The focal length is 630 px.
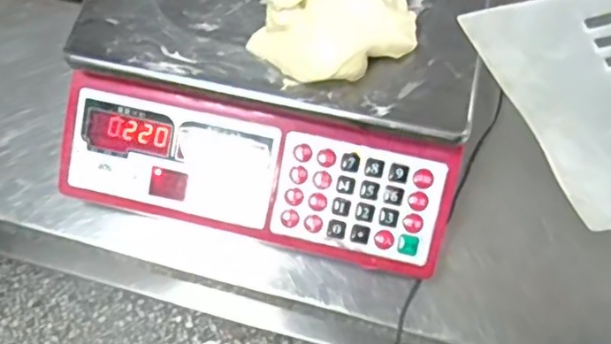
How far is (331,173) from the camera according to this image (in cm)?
46.6

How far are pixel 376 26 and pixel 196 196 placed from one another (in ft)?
0.612

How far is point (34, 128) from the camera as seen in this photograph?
1.820 ft

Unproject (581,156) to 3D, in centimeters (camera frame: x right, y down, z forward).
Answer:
(16.6, -0.9, 38.0)

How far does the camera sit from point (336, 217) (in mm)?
469

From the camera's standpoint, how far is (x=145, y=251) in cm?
52.3

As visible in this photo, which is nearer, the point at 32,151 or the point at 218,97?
the point at 218,97

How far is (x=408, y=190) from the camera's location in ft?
1.512

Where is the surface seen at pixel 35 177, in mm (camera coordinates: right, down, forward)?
(-229, 4, 537)

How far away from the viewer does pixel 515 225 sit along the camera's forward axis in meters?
0.509

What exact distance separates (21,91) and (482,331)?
0.444 m

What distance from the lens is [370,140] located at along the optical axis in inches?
17.90

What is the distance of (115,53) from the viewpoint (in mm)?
455

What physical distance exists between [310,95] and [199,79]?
3.17 inches

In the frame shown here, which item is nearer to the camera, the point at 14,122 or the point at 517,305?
the point at 517,305

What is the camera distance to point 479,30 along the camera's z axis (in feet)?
1.179

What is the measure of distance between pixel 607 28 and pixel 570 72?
37 mm

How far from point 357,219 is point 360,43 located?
0.425 feet

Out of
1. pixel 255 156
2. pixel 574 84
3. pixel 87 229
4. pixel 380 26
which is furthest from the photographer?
pixel 87 229

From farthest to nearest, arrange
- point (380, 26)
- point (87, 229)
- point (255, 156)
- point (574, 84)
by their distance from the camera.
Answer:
1. point (87, 229)
2. point (255, 156)
3. point (380, 26)
4. point (574, 84)

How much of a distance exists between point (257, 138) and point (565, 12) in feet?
0.763

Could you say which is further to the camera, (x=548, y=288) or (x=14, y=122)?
(x=14, y=122)

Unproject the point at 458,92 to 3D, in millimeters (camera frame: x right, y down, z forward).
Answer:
(108, -56, 443)
